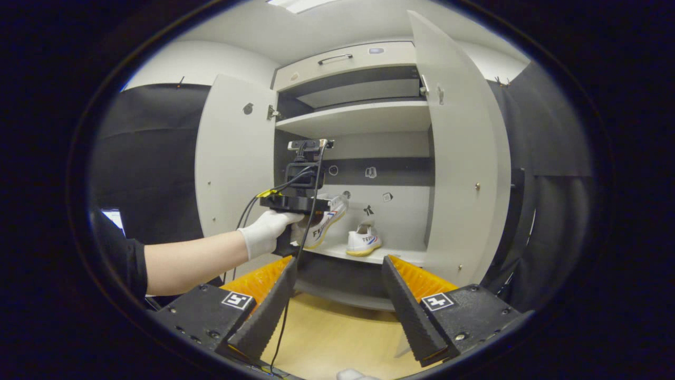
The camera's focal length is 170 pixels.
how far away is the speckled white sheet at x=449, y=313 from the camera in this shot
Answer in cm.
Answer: no speckled white sheet visible
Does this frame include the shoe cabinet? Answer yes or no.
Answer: yes
